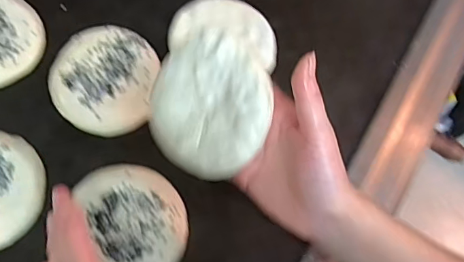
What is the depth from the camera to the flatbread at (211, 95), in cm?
38.0
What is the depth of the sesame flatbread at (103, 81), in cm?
51.6
